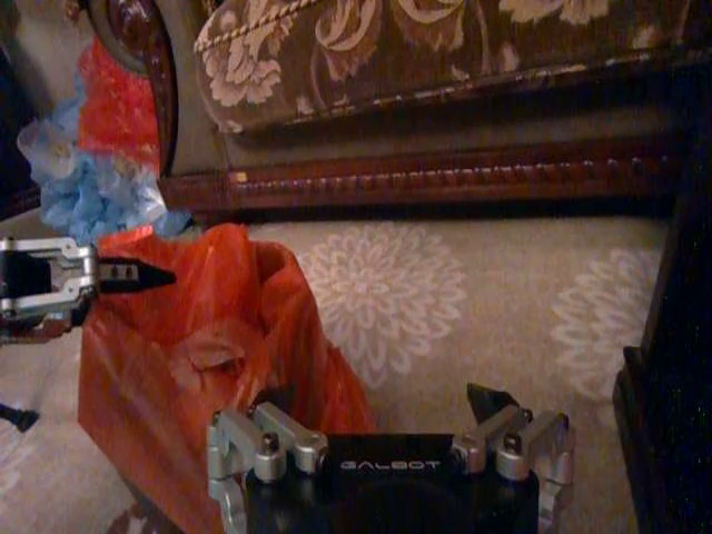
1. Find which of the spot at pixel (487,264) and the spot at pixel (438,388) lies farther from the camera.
The spot at pixel (487,264).
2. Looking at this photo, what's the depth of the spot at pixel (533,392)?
55.4 cm.
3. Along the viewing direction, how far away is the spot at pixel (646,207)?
78.6 cm.
